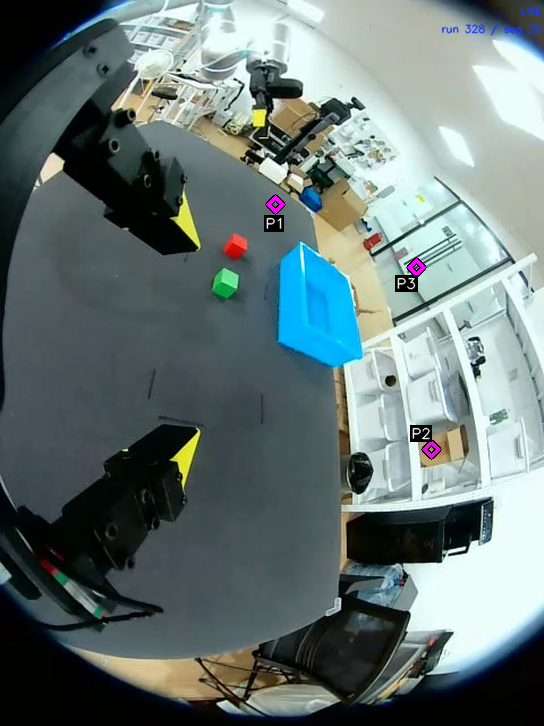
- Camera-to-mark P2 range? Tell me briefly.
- Mark P2 sits about 103.4 centimetres away.
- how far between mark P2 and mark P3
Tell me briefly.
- That's roughly 322.0 centimetres.
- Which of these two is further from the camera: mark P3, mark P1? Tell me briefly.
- My answer is mark P3.
